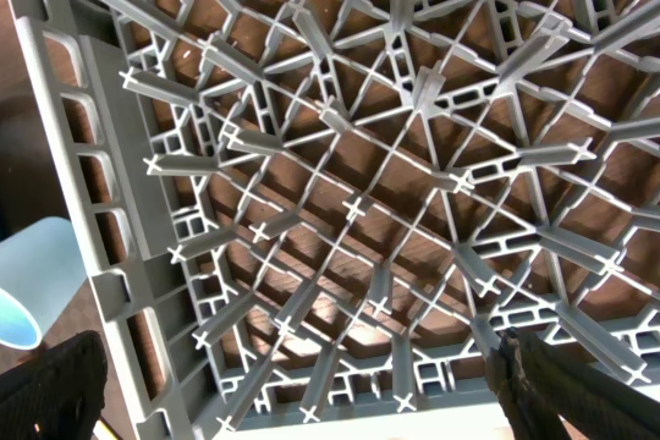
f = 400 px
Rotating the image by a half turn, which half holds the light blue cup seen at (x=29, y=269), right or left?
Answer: right
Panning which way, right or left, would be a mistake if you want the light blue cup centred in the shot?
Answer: right
